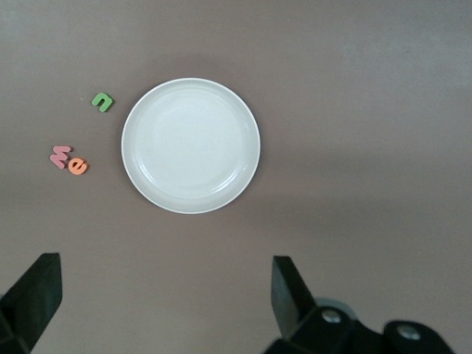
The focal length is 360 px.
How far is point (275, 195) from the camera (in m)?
0.550
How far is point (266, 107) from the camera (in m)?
0.530
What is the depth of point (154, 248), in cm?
56.4
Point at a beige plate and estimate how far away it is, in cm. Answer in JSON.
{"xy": [191, 145], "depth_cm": 53.2}
